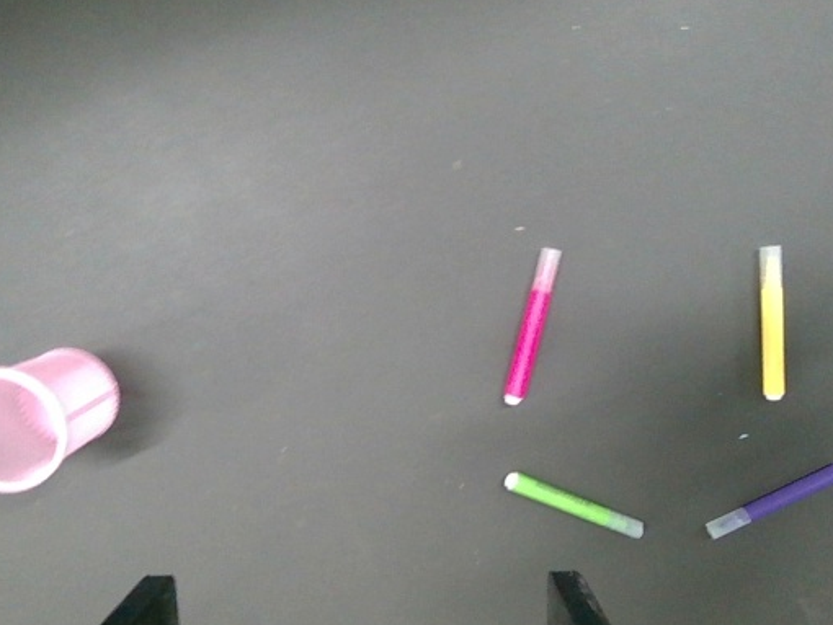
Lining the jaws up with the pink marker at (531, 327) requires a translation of 11 centimeters right and 7 centimeters up.
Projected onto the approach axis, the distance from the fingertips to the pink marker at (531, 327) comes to 37 centimeters.
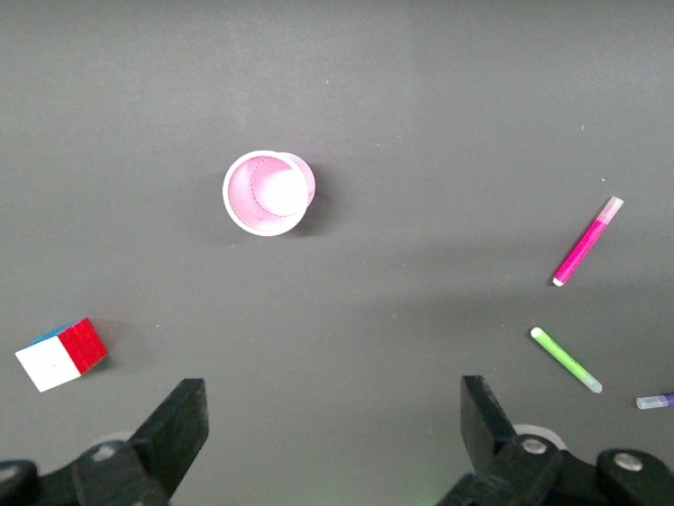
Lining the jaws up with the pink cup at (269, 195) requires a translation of 11 centimeters left and 9 centimeters up.
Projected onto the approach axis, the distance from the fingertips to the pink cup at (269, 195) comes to 39 centimeters.
